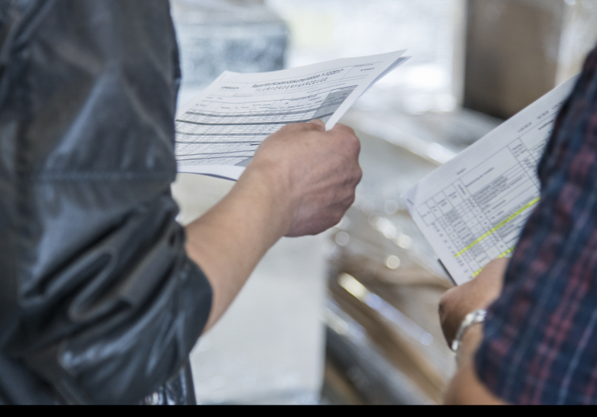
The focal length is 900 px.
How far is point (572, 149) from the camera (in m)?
0.569
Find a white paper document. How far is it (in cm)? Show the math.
Position in the image: (267, 108)
Edges: (175, 147), (402, 53)
Span in pixels = sqrt((402 - 175)**2 + (147 - 53)**2) = 246 px
Real span ~ 22.0 cm
Depth = focal length * real span / span in pixels = 900 * 22.0 / 246 = 80.5 cm
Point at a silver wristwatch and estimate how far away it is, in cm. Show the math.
Position in the image: (467, 324)
Edges: (452, 349), (482, 309)
Span in pixels = sqrt((482 - 452)**2 + (349 - 309)**2) = 50 px
Real span ~ 4.0 cm
Depth = focal length * real span / span in pixels = 900 * 4.0 / 50 = 72.0 cm
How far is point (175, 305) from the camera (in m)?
0.632
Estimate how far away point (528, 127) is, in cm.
80.4
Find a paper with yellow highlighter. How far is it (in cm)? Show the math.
Position in the image: (486, 191)
Edges: (439, 258), (575, 77)
Span in pixels = sqrt((575 - 439)**2 + (258 - 77)**2) = 226 px
Real span ~ 21.1 cm
Depth = focal length * real span / span in pixels = 900 * 21.1 / 226 = 84.0 cm
